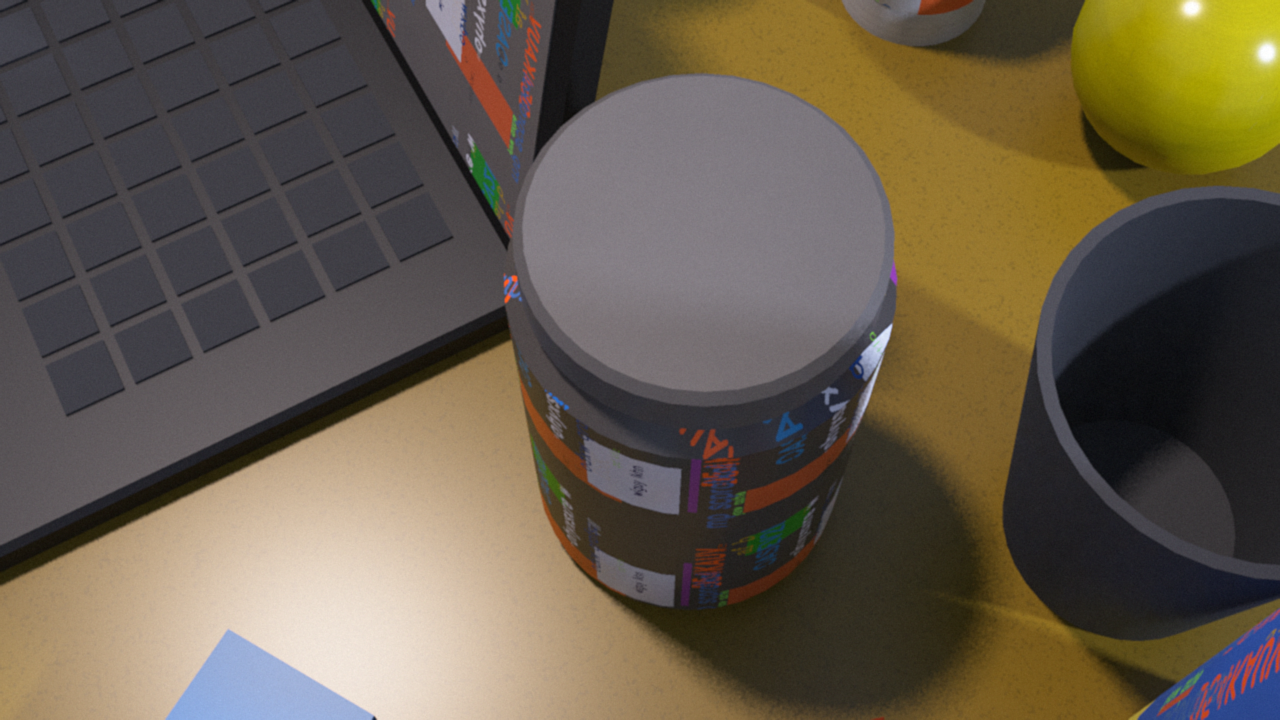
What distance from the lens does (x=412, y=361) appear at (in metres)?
0.40

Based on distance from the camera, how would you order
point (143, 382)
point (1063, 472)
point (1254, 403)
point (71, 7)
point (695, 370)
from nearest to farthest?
point (695, 370)
point (1063, 472)
point (1254, 403)
point (143, 382)
point (71, 7)

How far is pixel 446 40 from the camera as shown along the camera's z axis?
39.4cm

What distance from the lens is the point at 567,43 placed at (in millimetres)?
325

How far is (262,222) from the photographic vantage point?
1.372 ft

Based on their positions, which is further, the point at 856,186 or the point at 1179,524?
the point at 1179,524

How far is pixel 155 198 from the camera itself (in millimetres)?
422

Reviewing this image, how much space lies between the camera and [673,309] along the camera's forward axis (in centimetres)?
27.7

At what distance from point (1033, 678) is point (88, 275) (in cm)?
26.9

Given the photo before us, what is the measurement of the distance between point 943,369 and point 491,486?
0.13 metres

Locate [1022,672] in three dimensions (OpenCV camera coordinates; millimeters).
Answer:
(95, 78, 378)

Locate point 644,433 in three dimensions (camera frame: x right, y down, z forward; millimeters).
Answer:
(1, 14, 285)

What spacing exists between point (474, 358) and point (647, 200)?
0.14 metres

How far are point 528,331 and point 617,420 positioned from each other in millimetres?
25

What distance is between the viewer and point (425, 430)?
0.41 m

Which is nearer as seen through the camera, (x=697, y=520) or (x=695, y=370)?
(x=695, y=370)

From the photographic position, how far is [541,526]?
15.53 inches

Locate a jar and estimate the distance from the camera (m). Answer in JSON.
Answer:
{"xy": [697, 331], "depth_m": 0.275}
